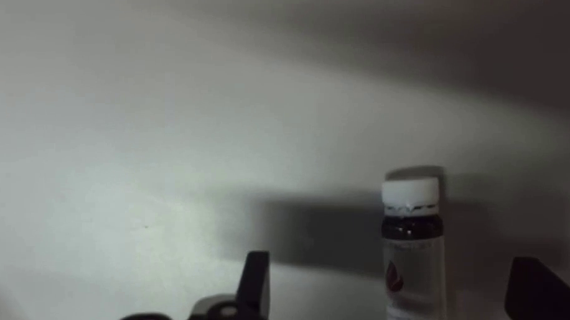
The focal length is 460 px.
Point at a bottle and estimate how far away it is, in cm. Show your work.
Position in the image: (411, 194)
Endpoints: (385, 275), (443, 273)
Apparent span = √((443 - 385)² + (275 - 273)²) = 58 px
Physical span ≈ 2.2 cm
Depth = focal length · physical span / apparent span = 460 · 2.2 / 58 = 17.4 cm
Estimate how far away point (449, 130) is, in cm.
18.5
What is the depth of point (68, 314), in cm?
20.2
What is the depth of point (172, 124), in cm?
18.7
